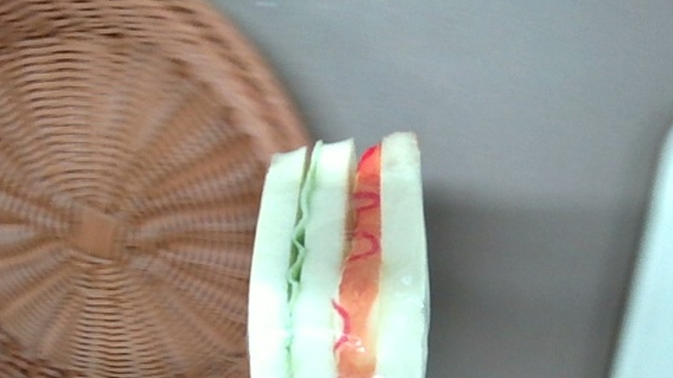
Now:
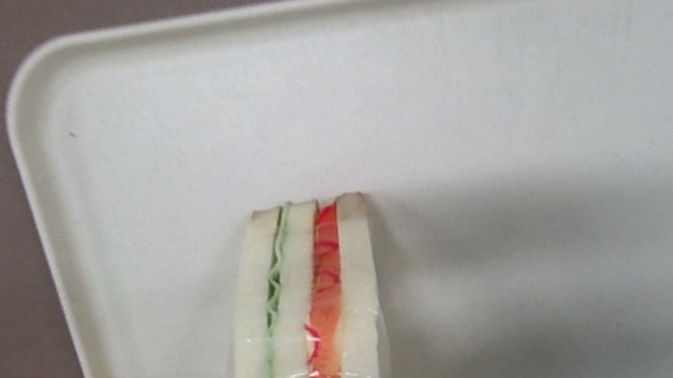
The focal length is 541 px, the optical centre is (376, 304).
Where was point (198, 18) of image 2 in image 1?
out of view
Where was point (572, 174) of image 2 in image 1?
out of view
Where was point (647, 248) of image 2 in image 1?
out of view
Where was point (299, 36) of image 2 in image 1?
out of view
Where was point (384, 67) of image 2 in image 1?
out of view
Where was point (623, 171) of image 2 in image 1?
out of view
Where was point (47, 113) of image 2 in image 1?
out of view
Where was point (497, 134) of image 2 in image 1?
out of view
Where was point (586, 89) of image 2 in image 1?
out of view
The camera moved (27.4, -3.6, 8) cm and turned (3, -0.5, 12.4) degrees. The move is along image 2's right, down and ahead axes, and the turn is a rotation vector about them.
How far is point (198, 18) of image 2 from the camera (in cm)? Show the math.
Match in image 1: out of view, so can't triangulate
Estimated depth ≈ 19.5 cm
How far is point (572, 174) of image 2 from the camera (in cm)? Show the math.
Match in image 1: out of view, so can't triangulate
Estimated depth ≈ 20.9 cm
